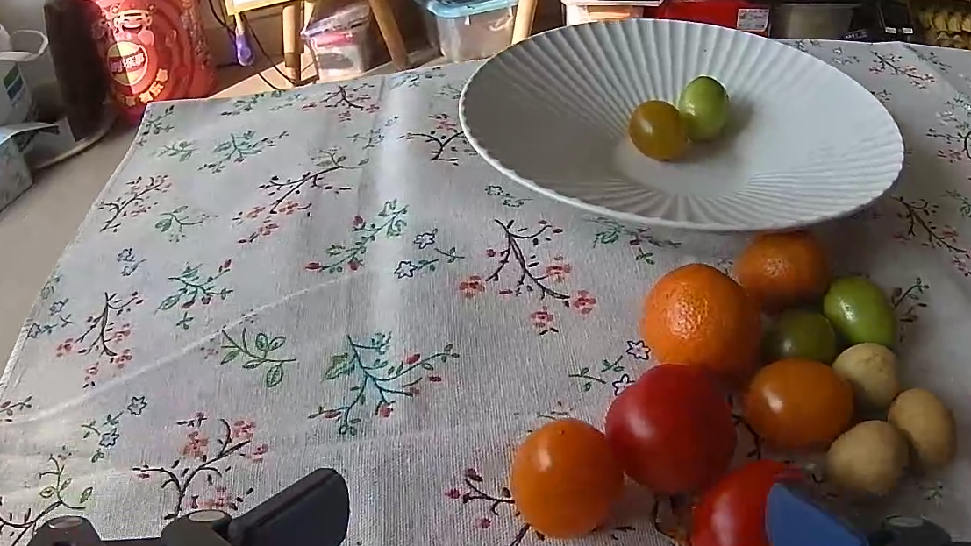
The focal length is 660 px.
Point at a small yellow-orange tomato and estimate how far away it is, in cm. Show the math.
Position in the image: (659, 129)
Edges: (627, 130), (686, 130)
Span in pixels = 686 − 627 = 59 px
Physical span ≈ 2.8 cm
Distance = focal length × physical span ÷ span in pixels = 660 × 2.8 ÷ 59 = 31.3 cm
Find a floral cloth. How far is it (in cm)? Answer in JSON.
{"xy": [271, 273], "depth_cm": 26.6}
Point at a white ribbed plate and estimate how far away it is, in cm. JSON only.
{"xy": [508, 151], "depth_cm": 26.9}
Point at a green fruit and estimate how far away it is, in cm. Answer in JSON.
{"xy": [705, 107], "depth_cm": 30.9}
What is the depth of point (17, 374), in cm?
22.6
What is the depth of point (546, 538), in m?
0.19
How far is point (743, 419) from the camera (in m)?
0.21
